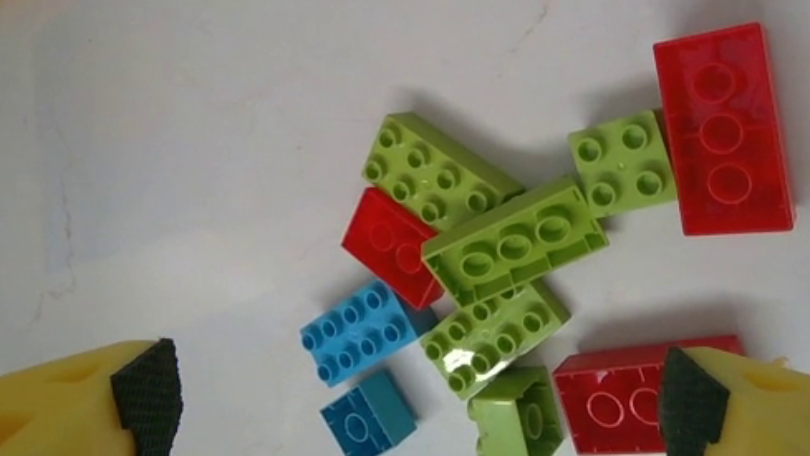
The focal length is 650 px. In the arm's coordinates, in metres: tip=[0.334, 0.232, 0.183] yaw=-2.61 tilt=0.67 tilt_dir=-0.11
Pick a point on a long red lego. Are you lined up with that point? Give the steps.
Long red lego: pixel (721, 115)
Where the gripper would land if lowered straight down: (658, 208)
Gap right in the picture ~ 0.019 m
Gap up in the picture ~ 0.032 m
Picture right, in the arm's axes = (cos(yaw), sin(yaw)) = (cos(-2.61), sin(-2.61)) = (-0.862, -0.507)
Picture up, in the arm's axes = (-sin(yaw), cos(yaw)) = (0.507, -0.862)
Move = gap right * picture right + gap up * picture up = 0.019 * (-0.862, -0.507) + 0.032 * (0.507, -0.862) = (0.000, -0.037) m
New position = tip + move = (0.334, 0.232) + (0.000, -0.037) = (0.334, 0.195) m
Length of the move = sqrt(0.000**2 + (-0.037)**2) = 0.037 m
Lined up (within 0.02 m)? 0.037 >= 0.02, so no
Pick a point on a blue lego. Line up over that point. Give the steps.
Blue lego: pixel (371, 324)
Where the gripper would land if lowered straight down: (658, 208)
Gap right in the picture ~ -0.122 m
Gap up in the picture ~ -0.066 m
Picture right, in the arm's axes = (cos(yaw), sin(yaw)) = (cos(-2.61), sin(-2.61)) = (-0.862, -0.507)
Picture up, in the arm's axes = (-sin(yaw), cos(yaw)) = (0.507, -0.862)
Move = gap right * picture right + gap up * picture up = -0.122 * (-0.862, -0.507) + (-0.066) * (0.507, -0.862) = (0.072, 0.119) m
New position = tip + move = (0.334, 0.232) + (0.072, 0.119) = (0.406, 0.351) m
Length of the move = sqrt(0.072**2 + 0.119**2) = 0.139 m
Lined up to begin with (within 0.02 m)? 0.139 >= 0.02, so no
